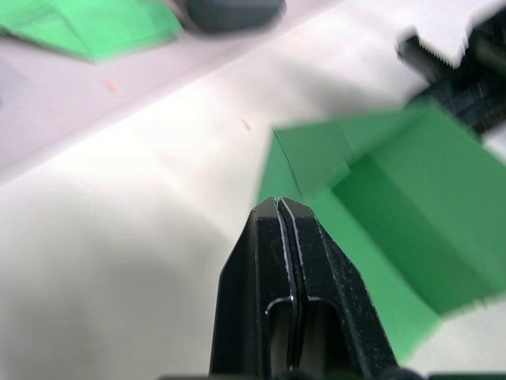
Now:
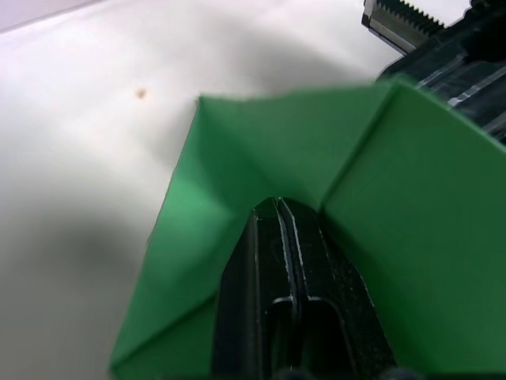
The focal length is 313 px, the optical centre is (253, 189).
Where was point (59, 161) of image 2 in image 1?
[199, 174]
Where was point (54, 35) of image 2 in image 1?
[180, 93]
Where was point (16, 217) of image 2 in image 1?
[184, 205]
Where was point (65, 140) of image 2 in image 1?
[200, 162]
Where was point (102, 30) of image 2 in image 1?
[207, 88]
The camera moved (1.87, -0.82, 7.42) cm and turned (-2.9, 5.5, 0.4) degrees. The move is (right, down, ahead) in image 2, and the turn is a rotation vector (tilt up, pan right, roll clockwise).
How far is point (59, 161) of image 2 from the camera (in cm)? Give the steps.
In image 1: (199, 174)
Lens distortion: small
Corrected for the turn = (199, 174) rotated by (2.9, -5.5, -0.4) degrees = (167, 158)
Shift in x = 167 − 59 = 108 px
Pixels from centre = 167 − 253 = -86 px
Depth = (focal length × move right − pixels from centre × move ahead) / shift = (313 × 1.87 − (-86) × 7.42) / 108 = (585.31 − (-638.12)) / 108 = 1223.43 / 108 = 11.3 cm
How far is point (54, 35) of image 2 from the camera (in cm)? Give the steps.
In image 1: (180, 93)
Lens distortion: small
Corrected for the turn = (180, 93) rotated by (2.9, -5.5, -0.4) degrees = (145, 73)
Shift in x = 145 − 54 = 91 px
Pixels from centre = 145 − 253 = -108 px
Depth = (focal length × move right − pixels from centre × move ahead) / shift = (313 × 1.87 − (-108) × 7.42) / 91 = (585.31 − (-801.36)) / 91 = 1386.67 / 91 = 15.2 cm
